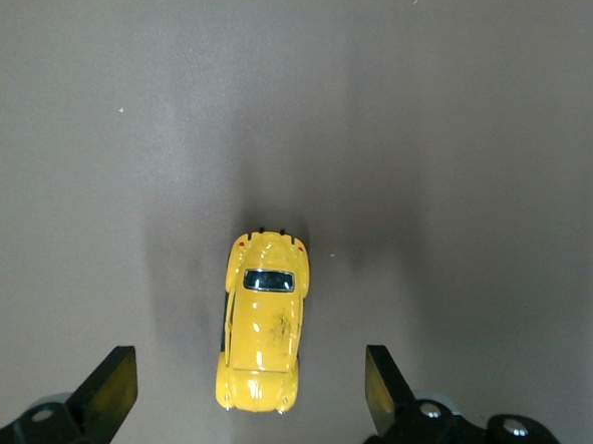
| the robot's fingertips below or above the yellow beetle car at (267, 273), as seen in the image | Below. |
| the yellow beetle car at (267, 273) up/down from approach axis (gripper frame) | 2.6 centimetres up. |
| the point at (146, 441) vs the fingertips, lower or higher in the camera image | Lower. |
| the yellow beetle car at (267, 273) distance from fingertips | 4.6 centimetres. |
